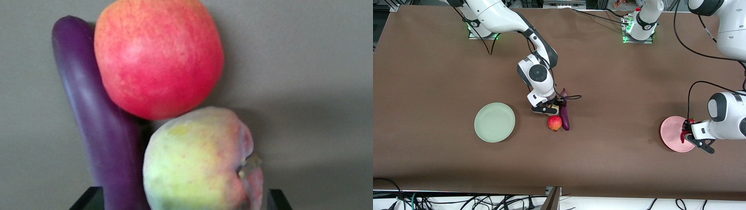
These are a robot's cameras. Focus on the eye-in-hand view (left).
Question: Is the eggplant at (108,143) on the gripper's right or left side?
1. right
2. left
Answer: 2.

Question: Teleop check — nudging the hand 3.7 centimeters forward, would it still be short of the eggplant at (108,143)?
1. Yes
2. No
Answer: 2.

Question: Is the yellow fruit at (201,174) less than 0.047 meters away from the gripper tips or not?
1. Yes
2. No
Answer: 1.

